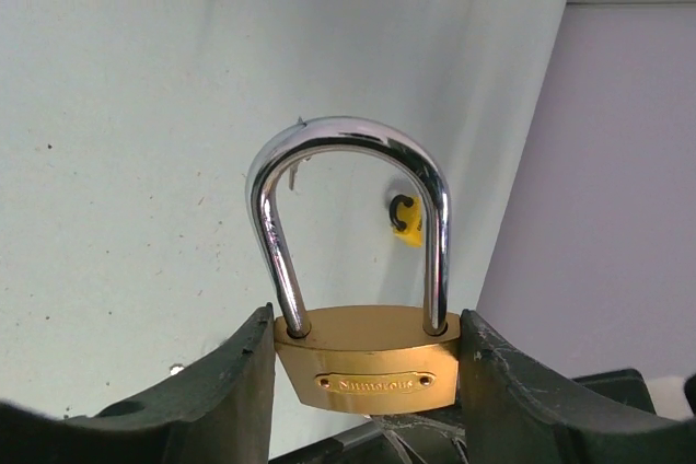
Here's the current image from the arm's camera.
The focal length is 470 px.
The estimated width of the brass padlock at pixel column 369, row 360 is 46 millimetres.
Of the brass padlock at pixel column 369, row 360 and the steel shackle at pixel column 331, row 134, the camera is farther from the brass padlock.
